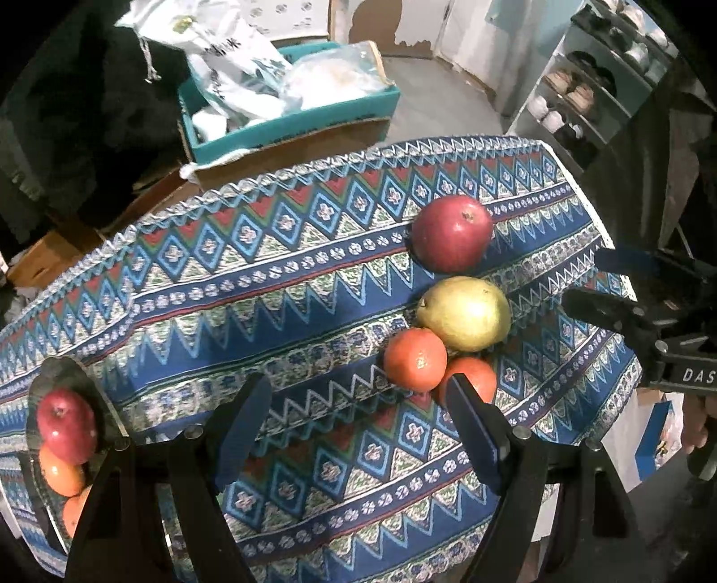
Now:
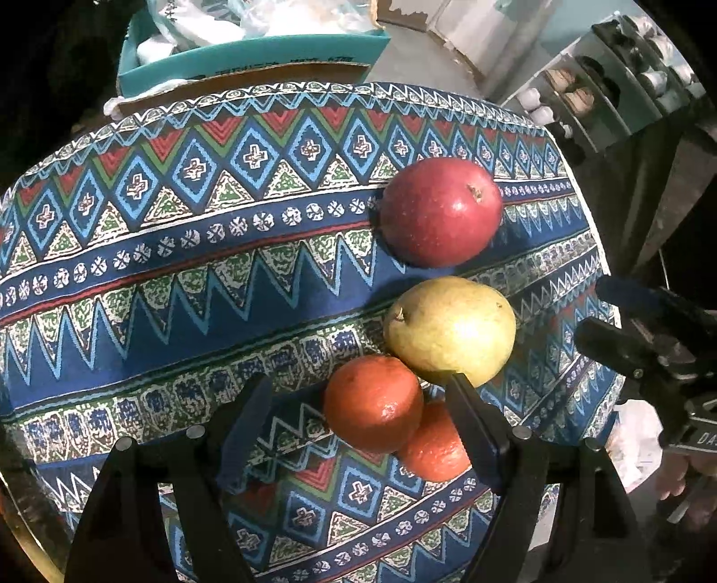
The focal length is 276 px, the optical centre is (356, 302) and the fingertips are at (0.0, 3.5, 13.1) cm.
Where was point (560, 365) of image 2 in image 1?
[575, 340]
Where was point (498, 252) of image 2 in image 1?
[506, 255]
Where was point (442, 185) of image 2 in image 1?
[444, 216]
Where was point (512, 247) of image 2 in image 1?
[519, 250]
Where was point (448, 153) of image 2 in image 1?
[457, 187]
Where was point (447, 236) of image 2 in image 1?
[451, 251]
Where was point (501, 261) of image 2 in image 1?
[509, 262]
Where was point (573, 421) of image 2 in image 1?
[594, 387]
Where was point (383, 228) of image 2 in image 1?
[414, 250]
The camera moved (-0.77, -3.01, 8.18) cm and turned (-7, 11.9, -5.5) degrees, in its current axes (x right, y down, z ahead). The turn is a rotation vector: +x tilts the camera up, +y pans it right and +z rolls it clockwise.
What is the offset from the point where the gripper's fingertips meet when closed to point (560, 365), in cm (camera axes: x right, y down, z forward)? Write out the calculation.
In image 1: (575, 340)
Lens distortion: too large to triangulate
Depth by eye ≈ 21.3 cm
Right of the camera ≈ 20.2 cm
Down from the camera ≈ 6.2 cm
Offset = (right, down, depth) - fingertips = (20.2, 6.2, 21.3) - (0.0, 3.5, 13.1) = (20.2, 2.7, 8.2) cm
Between the fingers? no
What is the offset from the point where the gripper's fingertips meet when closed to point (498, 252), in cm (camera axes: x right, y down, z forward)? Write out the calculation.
In image 1: (506, 255)
Lens distortion: too large to triangulate
Depth by eye ≈ 21.0 cm
Right of the camera ≈ 12.1 cm
Down from the camera ≈ -4.3 cm
Offset = (right, down, depth) - fingertips = (12.1, -4.3, 21.0) - (0.0, 3.5, 13.1) = (12.1, -7.8, 7.9) cm
Between the fingers? no
